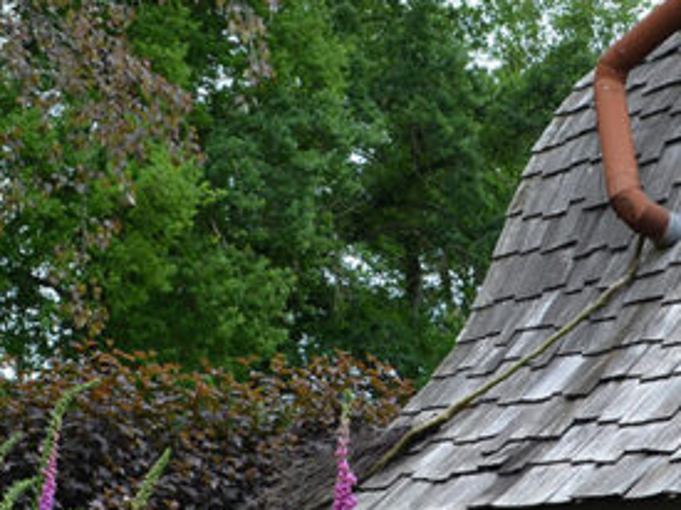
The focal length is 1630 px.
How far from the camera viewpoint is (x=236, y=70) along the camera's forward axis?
19791mm

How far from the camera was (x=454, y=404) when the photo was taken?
24.1 feet

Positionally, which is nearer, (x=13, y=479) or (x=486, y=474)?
(x=486, y=474)

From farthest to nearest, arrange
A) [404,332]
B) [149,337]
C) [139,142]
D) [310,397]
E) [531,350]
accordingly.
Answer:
[404,332]
[149,337]
[310,397]
[531,350]
[139,142]

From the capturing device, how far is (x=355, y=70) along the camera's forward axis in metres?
22.2

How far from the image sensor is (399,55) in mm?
22848

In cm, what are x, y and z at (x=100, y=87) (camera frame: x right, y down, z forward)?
(-89, -63, 625)

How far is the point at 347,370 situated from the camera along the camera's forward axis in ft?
31.8

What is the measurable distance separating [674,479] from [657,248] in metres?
2.15

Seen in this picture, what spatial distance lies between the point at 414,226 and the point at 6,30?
17459mm

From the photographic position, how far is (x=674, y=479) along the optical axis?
5.31 metres

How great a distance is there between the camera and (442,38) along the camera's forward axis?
891 inches

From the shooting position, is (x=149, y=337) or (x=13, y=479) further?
(x=149, y=337)

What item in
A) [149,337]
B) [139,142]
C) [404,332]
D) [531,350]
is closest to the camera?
[139,142]

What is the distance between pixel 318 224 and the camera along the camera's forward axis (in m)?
20.6

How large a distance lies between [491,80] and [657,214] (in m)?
18.0

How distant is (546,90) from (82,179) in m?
17.4

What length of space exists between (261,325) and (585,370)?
11881mm

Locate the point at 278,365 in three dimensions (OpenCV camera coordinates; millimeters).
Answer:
(-358, 651, 9674)

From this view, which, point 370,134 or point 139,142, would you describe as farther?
point 370,134

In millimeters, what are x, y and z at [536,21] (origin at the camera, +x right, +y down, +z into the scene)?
(3486, -4162, 28856)

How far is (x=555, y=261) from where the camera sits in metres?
8.11

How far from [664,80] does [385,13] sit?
51.2 ft
